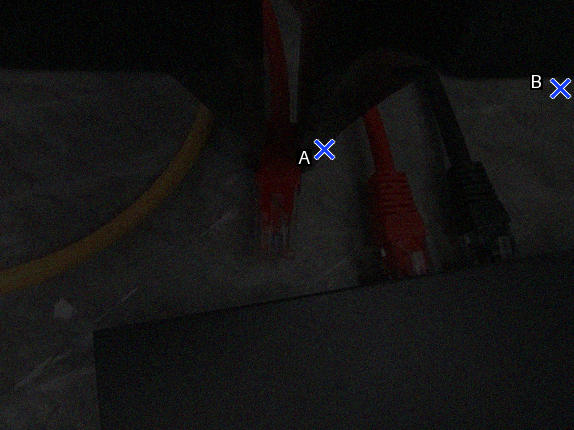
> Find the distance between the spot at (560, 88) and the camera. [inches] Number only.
7.4
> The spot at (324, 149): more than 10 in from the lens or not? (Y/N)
N
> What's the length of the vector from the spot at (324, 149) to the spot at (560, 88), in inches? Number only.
4.9
